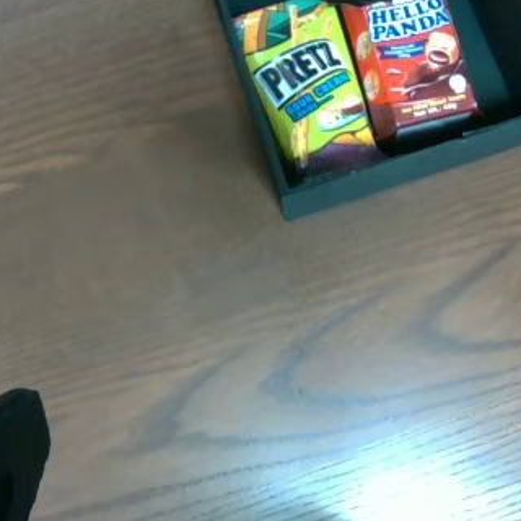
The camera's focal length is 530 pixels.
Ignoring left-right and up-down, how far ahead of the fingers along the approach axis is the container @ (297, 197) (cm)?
24.1 cm
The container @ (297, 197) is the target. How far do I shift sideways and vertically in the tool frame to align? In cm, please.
0.8 cm right; 5.6 cm down
